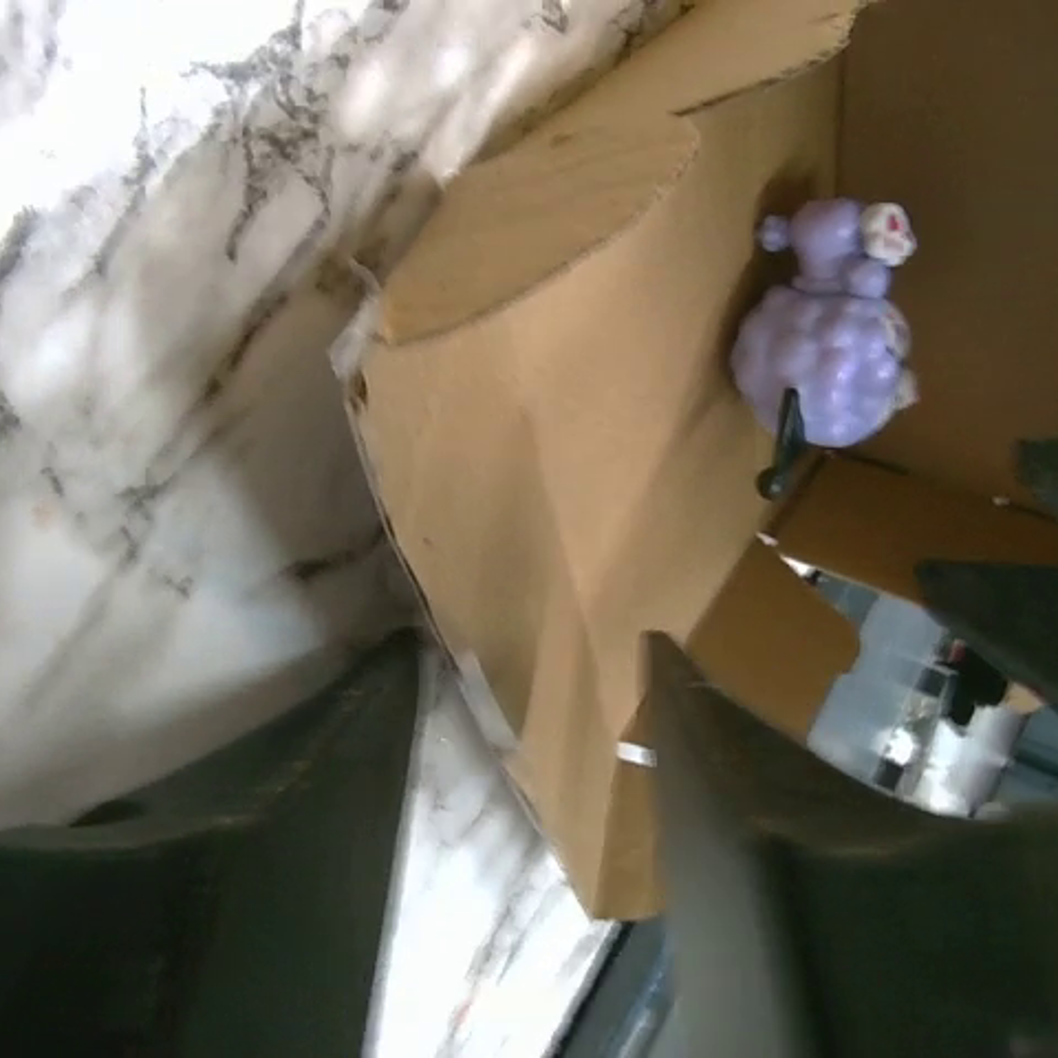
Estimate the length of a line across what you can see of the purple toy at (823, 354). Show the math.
True size ~ 5.5 cm
Endpoints: (823, 201), (823, 446)
Size in pixels = 446 - 201 = 245 px
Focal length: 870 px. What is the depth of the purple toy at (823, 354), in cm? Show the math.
Distance from the camera = focal length * true size / size in pixels = 870 * 5.5 / 245 = 19.5 cm
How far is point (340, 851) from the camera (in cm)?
9.8
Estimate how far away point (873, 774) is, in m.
0.848
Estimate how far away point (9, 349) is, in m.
0.084
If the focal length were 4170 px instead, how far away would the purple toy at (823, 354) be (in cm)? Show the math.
Distance from the camera = focal length * true size / size in pixels = 4170 * 5.5 / 245 = 93.6 cm
